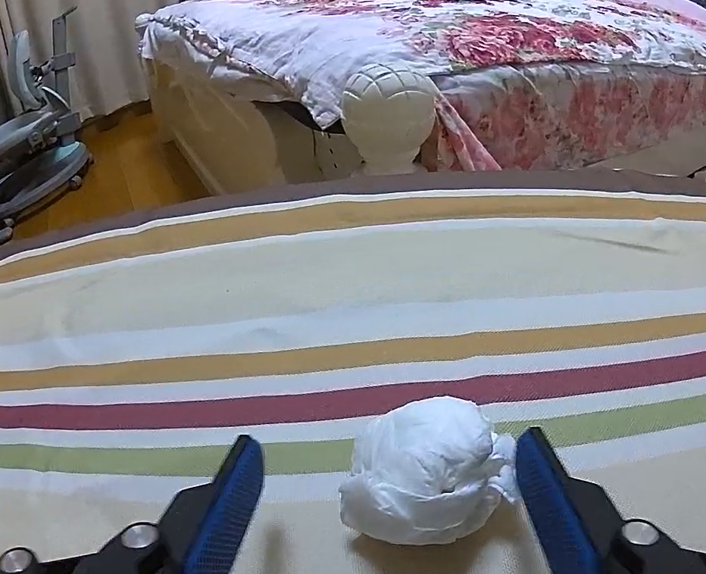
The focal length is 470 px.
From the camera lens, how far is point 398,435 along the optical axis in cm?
10.9

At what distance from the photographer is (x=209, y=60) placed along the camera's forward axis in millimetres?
761

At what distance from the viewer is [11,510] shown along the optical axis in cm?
12.5

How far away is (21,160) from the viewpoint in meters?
1.764

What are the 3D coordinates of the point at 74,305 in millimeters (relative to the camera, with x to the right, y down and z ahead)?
(-143, 7, 208)

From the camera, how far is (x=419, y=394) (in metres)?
0.154

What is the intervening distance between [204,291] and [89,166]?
218.7 centimetres

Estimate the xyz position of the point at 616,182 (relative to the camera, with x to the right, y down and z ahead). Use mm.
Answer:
(163, -69, 252)

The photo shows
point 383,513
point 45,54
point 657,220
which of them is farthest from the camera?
point 45,54

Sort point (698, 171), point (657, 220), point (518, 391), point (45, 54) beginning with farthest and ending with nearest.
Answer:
point (45, 54), point (698, 171), point (657, 220), point (518, 391)

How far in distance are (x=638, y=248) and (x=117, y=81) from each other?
2.749 meters

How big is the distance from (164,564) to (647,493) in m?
0.137

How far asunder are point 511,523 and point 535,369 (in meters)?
0.060

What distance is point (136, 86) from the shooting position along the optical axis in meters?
2.292

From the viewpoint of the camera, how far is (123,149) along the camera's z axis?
2039 mm

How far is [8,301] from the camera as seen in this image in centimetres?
21.8

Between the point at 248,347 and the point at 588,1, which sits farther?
the point at 588,1

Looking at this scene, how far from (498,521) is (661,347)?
101 millimetres

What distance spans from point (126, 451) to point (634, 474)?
174 millimetres

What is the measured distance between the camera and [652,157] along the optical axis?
0.832 meters

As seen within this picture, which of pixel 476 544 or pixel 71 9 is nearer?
pixel 476 544

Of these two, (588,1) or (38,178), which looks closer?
(588,1)

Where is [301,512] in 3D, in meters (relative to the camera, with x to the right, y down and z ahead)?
(-0.016, 0.066, 0.126)
